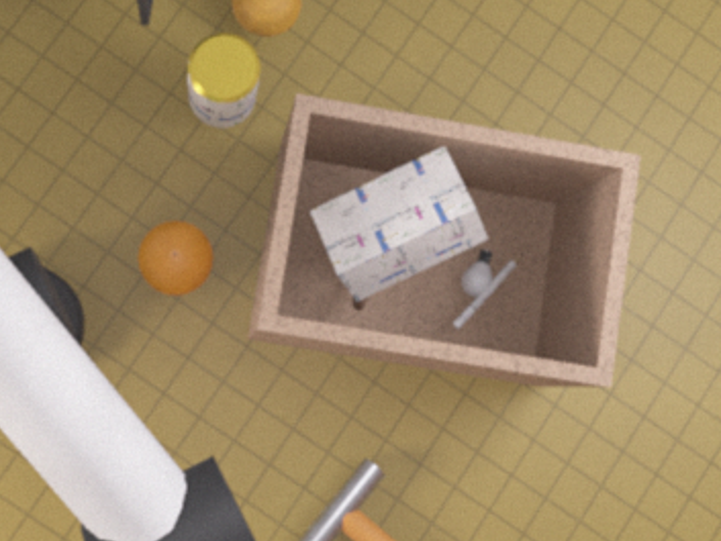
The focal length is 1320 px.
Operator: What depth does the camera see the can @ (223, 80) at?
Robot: 1196 mm
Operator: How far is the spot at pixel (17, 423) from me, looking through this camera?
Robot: 805 mm
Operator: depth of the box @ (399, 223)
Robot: 1128 mm
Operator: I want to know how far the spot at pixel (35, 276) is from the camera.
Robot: 1092 mm
